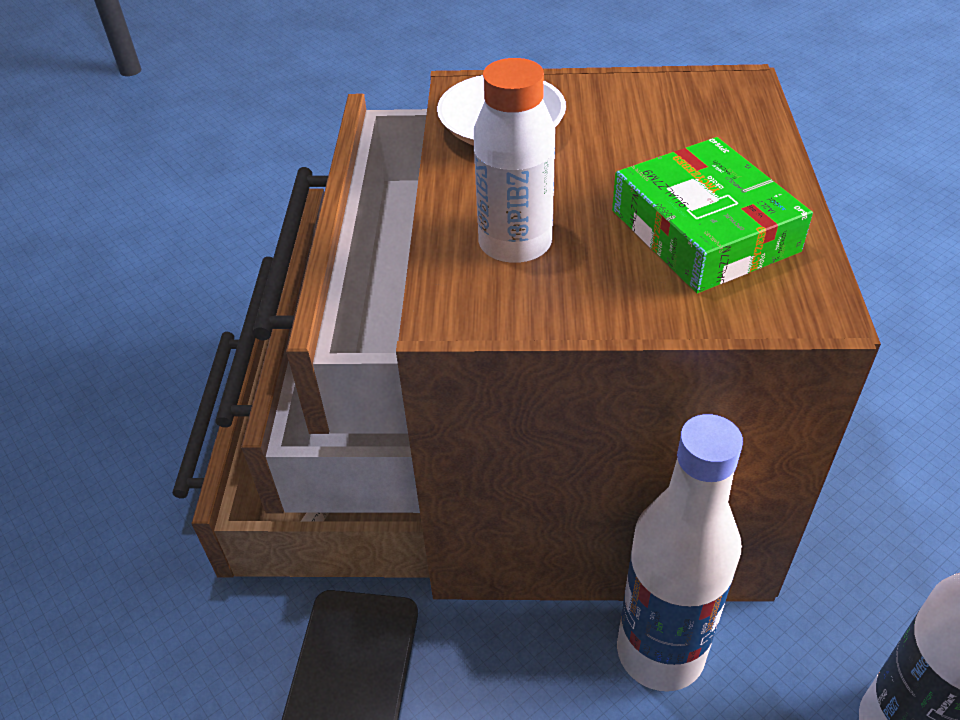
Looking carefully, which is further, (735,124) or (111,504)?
(111,504)

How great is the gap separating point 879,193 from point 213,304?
695 mm

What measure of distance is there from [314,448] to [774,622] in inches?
13.37

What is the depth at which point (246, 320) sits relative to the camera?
26.16 inches

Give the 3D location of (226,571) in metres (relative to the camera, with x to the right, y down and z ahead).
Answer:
(-0.182, 0.152, 0.652)

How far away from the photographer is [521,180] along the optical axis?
469 mm

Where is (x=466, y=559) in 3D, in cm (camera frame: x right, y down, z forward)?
(-0.9, 13.4, 61.0)

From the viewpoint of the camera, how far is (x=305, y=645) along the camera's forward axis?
62.1 cm

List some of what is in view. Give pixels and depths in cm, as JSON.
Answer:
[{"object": "box", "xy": [710, 213], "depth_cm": 48.7}]

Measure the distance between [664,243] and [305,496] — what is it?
0.276 metres

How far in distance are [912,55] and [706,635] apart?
2.993 ft

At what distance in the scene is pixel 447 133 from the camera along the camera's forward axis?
1.975 feet

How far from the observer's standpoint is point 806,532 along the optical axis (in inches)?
26.68

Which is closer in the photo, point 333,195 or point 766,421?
point 766,421

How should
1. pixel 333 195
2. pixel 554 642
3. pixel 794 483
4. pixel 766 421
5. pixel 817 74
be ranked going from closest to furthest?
pixel 766 421 → pixel 794 483 → pixel 333 195 → pixel 554 642 → pixel 817 74

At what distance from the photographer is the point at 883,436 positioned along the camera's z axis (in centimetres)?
73.6

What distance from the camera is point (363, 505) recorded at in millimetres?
590

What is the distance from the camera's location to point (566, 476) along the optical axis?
53.8 cm
